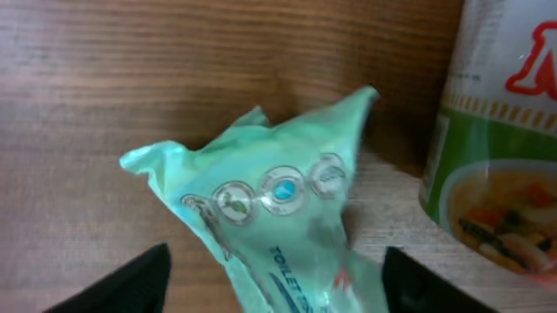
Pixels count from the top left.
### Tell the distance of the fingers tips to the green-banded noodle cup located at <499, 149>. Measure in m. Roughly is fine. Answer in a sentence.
The gap between the jaw tips and the green-banded noodle cup located at <499, 149> is about 0.08 meters.

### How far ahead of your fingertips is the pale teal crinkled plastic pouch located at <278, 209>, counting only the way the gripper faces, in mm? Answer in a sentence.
In the pointing direction, the distance still to close between the jaws and the pale teal crinkled plastic pouch located at <278, 209> is 7 millimeters.

